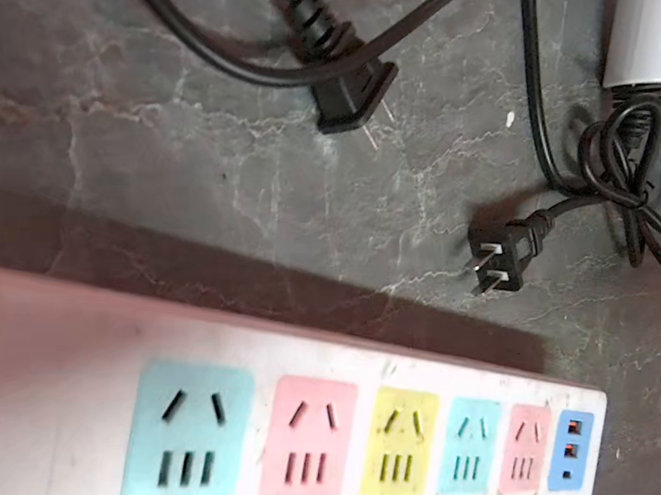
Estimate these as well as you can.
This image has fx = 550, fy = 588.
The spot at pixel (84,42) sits 13.8 cm from the camera.
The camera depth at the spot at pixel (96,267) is 14.1 cm.
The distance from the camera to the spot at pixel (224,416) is 13.6 cm.
